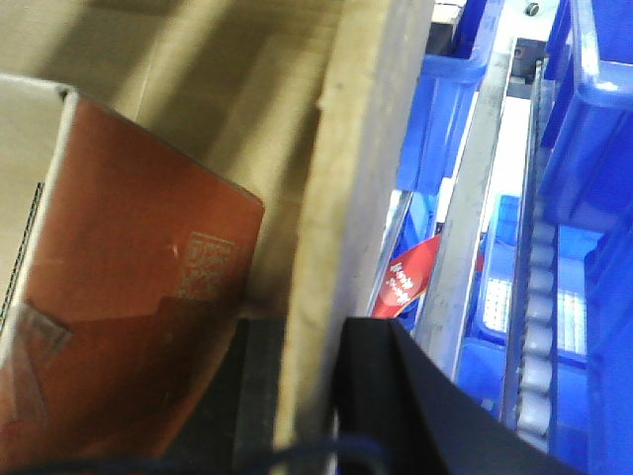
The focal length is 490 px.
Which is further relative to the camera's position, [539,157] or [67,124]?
[539,157]

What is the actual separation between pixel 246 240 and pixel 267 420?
6.42 inches

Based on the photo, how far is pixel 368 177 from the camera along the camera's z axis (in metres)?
0.09

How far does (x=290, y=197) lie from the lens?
0.890 ft

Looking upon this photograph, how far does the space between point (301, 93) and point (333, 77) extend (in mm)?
216

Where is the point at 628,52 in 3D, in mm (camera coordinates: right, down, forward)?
(361, -196, 568)

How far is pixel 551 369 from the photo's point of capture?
1.389ft

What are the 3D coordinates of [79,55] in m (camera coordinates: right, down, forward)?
(-0.148, -0.104, 0.307)

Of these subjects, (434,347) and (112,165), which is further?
(434,347)

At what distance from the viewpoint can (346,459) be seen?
0.07 meters

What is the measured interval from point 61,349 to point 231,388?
63mm

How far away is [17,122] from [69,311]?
0.08 m

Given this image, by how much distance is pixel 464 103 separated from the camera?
459mm

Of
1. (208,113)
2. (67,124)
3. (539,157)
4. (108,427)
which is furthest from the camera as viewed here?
(539,157)

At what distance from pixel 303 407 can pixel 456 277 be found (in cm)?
42.2

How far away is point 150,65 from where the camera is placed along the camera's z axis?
0.30 metres

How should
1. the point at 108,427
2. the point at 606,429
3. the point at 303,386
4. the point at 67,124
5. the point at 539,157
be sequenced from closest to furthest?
1. the point at 303,386
2. the point at 67,124
3. the point at 108,427
4. the point at 606,429
5. the point at 539,157

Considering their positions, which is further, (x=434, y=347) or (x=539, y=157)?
(x=539, y=157)

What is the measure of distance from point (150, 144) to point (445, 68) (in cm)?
34.0

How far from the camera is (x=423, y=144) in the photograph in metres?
0.52

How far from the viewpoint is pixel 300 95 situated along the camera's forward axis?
0.28 metres

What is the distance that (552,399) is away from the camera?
1.343 feet

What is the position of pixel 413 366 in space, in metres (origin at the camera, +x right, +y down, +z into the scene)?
(0.017, 0.026, 0.087)
